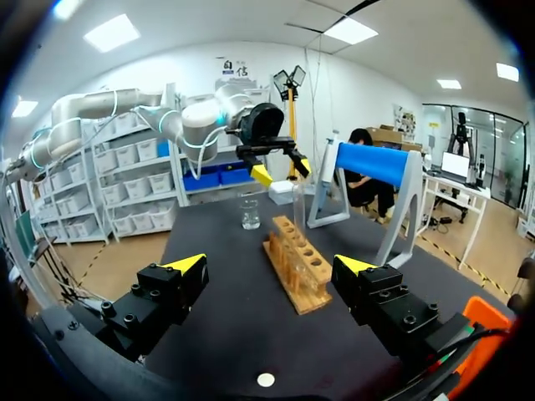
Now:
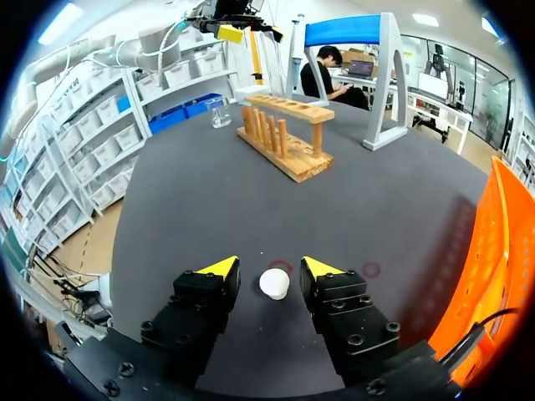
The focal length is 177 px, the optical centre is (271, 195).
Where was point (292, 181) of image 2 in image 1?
[296, 313]
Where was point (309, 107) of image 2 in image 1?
[320, 262]
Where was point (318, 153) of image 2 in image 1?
[322, 293]
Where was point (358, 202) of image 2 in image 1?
[337, 337]
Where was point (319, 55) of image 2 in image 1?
[351, 140]
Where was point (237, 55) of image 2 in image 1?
hidden
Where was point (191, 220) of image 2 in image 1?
[216, 324]
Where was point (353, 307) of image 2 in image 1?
on the gripper
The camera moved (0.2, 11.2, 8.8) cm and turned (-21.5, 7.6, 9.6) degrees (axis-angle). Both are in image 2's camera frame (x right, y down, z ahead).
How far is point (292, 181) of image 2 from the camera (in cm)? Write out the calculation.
Match in image 1: (296, 313)
Lens distortion: too large to triangulate
Depth ~ 23.8 cm
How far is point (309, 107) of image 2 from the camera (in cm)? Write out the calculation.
Match in image 1: (320, 262)
Lens distortion: too large to triangulate
Depth ~ 22.0 cm
